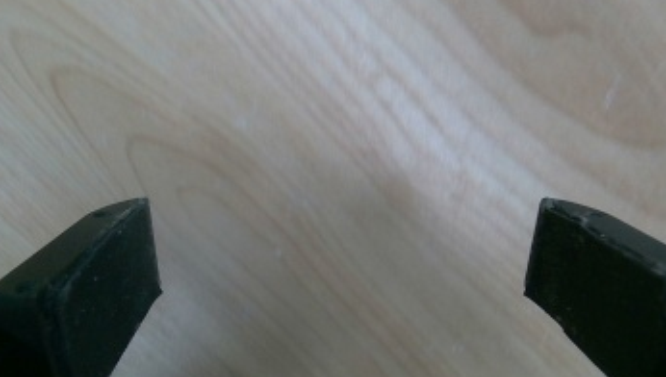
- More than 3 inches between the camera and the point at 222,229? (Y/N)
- Y
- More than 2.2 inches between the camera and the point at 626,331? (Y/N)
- Y
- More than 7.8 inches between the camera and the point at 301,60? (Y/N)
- N
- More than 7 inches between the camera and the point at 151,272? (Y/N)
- N
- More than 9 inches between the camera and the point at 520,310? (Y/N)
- N
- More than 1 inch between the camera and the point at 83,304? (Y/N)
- Y
